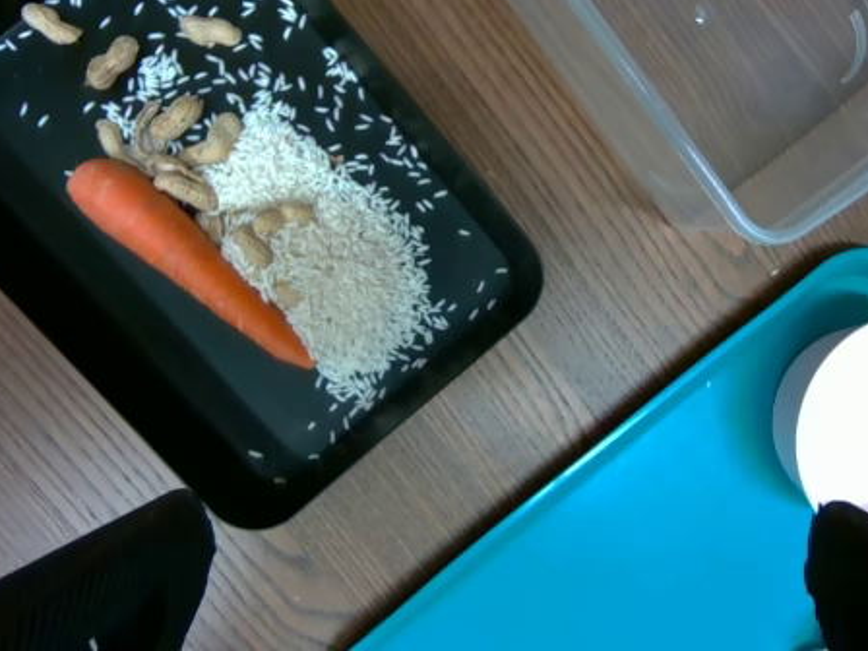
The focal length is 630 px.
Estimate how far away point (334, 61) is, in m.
0.308
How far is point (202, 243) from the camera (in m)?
0.291
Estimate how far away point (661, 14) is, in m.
0.326
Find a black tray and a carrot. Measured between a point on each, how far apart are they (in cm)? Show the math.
Black tray: at (107, 314), depth ≈ 30.3 cm
Carrot: at (128, 208), depth ≈ 27.9 cm
Difference across the image ≈ 5.4 cm
Depth difference = 30.3 − 27.9 = 2.4 cm
Total distance = √(difference across the image² + depth difference²) = √(5.4² + 2.4²) = 5.9 cm
